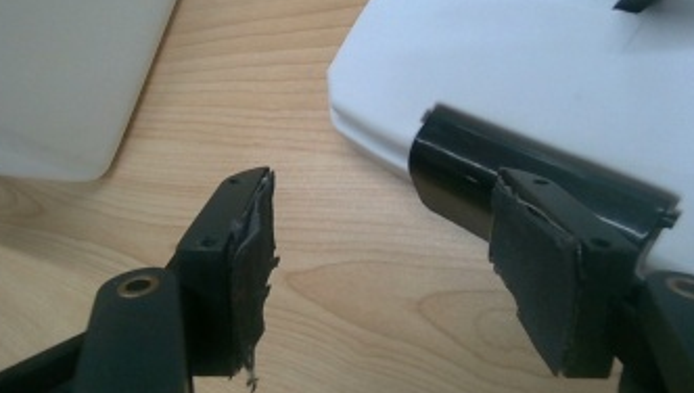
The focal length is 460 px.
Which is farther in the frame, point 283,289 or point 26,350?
point 26,350

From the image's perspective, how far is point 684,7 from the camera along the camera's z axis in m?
0.117

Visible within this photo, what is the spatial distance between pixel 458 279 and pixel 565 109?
6.3 centimetres

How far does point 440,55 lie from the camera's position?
0.489ft

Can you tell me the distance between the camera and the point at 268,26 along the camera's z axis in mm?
245

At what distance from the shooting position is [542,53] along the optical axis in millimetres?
132

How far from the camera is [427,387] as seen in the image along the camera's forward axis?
0.485ft

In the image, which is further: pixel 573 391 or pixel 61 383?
pixel 573 391

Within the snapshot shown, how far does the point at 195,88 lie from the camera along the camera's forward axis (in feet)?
0.852

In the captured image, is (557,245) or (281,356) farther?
(281,356)

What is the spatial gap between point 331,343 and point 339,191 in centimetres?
5.9

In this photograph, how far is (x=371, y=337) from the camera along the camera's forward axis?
0.162 m

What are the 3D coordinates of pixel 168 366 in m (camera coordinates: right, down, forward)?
(-0.021, 0.020, 0.054)

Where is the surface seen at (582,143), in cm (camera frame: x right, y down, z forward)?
(6.2, -1.4, 11.9)

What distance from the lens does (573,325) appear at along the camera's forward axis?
7.2cm

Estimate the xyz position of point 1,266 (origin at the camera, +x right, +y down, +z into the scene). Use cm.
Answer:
(-23.1, 4.7, 30.3)

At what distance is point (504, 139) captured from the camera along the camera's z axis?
0.420 ft

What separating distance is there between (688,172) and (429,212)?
0.079 metres

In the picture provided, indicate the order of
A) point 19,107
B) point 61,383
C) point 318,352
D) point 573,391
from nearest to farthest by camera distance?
point 61,383 < point 573,391 < point 318,352 < point 19,107

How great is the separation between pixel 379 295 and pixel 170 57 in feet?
0.695

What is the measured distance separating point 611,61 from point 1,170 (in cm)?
32.8

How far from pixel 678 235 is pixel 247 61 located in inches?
8.19

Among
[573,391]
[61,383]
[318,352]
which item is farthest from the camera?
[318,352]
